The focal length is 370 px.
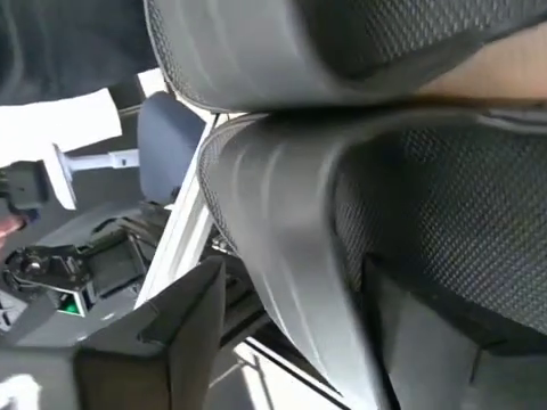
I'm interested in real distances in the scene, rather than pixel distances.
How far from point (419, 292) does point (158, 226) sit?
35.1 cm

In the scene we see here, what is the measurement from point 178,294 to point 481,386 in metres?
0.056

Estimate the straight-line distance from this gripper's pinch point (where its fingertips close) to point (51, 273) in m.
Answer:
0.344

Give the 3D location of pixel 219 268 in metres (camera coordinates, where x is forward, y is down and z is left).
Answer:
(0.093, 0.016, 0.014)

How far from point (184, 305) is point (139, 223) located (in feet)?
1.182

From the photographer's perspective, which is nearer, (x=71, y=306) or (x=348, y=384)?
(x=348, y=384)

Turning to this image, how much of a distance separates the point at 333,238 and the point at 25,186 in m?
0.357

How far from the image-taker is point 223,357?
0.235 meters

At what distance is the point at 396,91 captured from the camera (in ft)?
0.290

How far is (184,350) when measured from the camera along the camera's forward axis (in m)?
0.065

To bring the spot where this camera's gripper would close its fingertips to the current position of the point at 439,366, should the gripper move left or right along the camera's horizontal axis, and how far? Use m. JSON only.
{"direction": "right", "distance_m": 0.025}

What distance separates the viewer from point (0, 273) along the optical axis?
0.341 meters

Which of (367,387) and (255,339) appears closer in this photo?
(367,387)

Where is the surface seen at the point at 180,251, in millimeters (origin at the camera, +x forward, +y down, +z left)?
(215, 27, 55)

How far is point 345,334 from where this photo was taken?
0.095 metres

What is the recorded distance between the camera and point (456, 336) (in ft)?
0.208

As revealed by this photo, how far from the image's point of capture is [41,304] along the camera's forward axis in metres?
0.362

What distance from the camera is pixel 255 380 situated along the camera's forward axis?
0.862ft

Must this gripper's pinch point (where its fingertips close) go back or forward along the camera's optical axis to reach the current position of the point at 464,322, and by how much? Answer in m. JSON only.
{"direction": "back", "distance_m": 0.044}

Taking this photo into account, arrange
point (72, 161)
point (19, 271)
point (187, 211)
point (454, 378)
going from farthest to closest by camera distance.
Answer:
point (72, 161)
point (19, 271)
point (187, 211)
point (454, 378)

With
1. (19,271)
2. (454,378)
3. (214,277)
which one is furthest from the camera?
(19,271)

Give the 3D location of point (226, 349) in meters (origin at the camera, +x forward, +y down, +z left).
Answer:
(0.233, 0.092, 0.030)

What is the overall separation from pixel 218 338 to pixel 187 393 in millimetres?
24

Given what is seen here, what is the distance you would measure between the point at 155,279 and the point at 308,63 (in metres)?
0.166

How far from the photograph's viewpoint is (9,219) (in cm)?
33.5

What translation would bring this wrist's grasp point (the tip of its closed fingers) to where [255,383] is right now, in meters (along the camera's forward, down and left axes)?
(0.154, 0.110, 0.018)

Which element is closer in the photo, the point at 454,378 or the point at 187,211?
the point at 454,378
